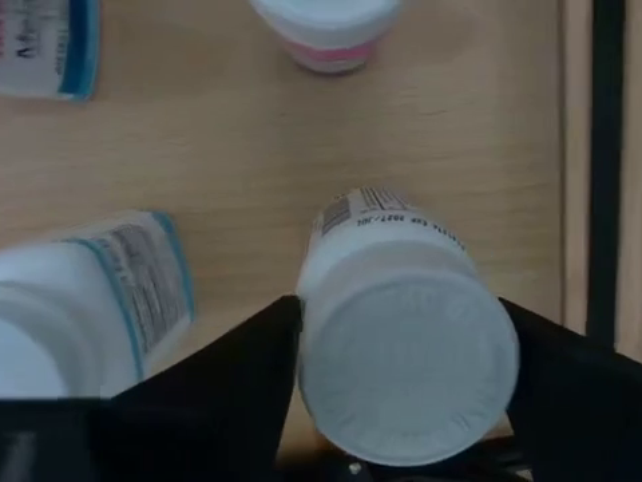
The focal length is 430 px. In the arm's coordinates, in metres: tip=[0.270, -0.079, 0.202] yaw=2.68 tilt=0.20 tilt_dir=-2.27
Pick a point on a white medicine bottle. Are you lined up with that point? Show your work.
White medicine bottle: at (60, 316)
Spot straight below the gripper: (399, 320)
Error right in the picture: about -0.076 m
Error up in the picture: about 0.006 m
Picture right, in the arm's axes = (cos(yaw), sin(yaw)) = (cos(2.68), sin(2.68)) = (-0.895, 0.445)
Picture up, in the arm's axes = (-sin(yaw), cos(yaw)) = (-0.445, -0.895)
Move = error right * picture right + error up * picture up = -0.076 * (-0.895, 0.445) + 0.006 * (-0.445, -0.895) = (0.065, -0.039) m
Target = tip + move = (0.270, -0.079) + (0.065, -0.039) = (0.335, -0.118) m
Length of the move = sqrt(0.065^2 + (-0.039)^2) = 0.076 m
Lined up (within 0.02 m)? 0.076 >= 0.02, so no
